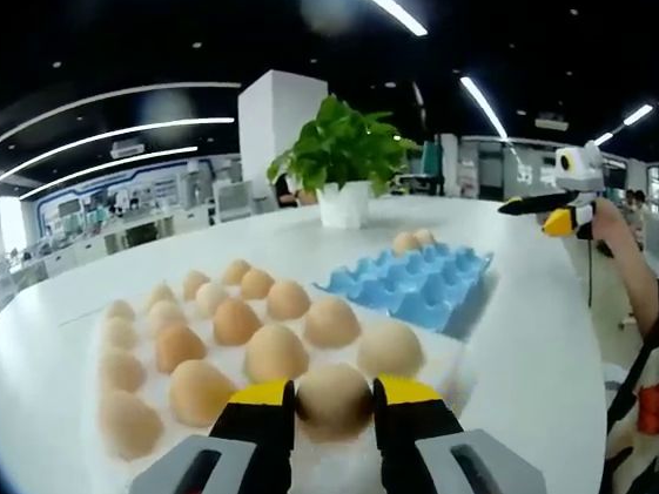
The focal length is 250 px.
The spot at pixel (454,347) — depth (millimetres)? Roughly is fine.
139 millimetres
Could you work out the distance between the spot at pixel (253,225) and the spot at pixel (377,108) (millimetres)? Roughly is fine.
4546 millimetres
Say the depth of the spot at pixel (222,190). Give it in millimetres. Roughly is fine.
2568 millimetres
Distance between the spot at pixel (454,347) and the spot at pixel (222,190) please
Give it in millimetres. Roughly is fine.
2834 millimetres
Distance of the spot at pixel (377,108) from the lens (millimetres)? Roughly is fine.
4308 millimetres
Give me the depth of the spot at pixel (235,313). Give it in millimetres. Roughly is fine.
172 millimetres
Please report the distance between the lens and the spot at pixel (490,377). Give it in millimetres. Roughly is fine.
142 millimetres
